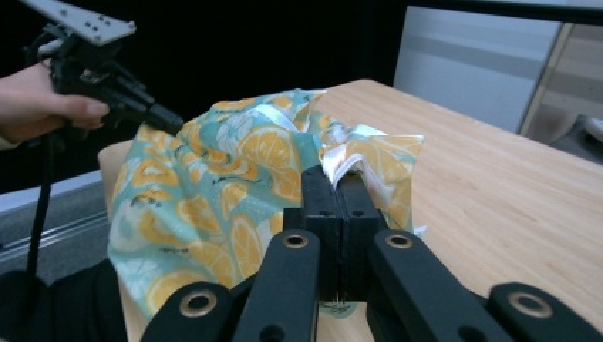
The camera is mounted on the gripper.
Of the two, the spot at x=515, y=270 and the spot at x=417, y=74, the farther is the spot at x=417, y=74.
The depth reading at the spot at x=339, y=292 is 0.085 metres.
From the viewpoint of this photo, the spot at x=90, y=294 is 0.358 metres away.
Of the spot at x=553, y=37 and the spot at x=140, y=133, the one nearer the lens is the spot at x=140, y=133.
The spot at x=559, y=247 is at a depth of 0.312 metres.
